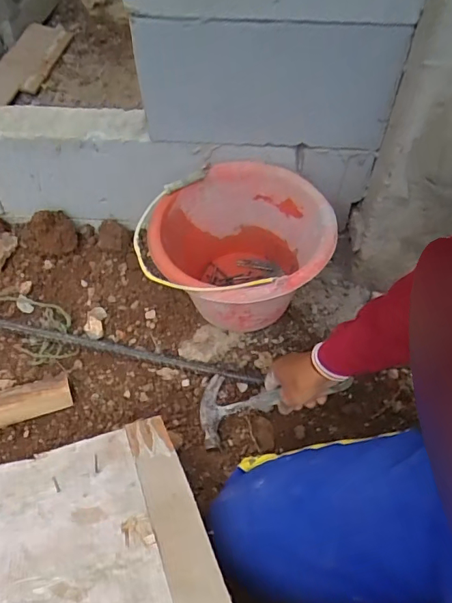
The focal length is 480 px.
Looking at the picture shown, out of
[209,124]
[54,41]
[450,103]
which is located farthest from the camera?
[54,41]

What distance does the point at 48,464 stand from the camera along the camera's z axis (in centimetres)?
64.6

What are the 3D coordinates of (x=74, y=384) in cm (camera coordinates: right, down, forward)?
(-25.7, 14.1, 81.3)

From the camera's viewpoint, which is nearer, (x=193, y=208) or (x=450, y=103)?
(x=450, y=103)

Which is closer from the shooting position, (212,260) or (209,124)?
(209,124)

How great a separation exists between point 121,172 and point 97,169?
0.045 meters

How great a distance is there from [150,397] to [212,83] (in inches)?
20.75

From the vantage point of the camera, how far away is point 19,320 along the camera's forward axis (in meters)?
0.917

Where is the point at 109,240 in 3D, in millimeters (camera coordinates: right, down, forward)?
(-246, -129, 1012)

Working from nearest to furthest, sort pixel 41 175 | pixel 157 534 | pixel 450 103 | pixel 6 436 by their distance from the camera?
pixel 157 534, pixel 450 103, pixel 6 436, pixel 41 175

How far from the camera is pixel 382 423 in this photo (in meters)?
0.820

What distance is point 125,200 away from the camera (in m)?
1.002

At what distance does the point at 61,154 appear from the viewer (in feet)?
2.931

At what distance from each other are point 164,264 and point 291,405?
0.980ft

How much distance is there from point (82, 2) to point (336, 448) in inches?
92.28

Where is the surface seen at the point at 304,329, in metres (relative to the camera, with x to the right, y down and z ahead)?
(0.150, 0.054, 0.918)

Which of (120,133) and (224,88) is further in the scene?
(120,133)

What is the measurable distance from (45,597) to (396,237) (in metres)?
0.750

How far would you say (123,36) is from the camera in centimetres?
207.5

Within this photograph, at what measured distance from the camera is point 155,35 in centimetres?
69.2

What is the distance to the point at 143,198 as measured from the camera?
1000 millimetres

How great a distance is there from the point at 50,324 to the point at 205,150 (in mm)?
433

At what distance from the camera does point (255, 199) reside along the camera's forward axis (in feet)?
2.923
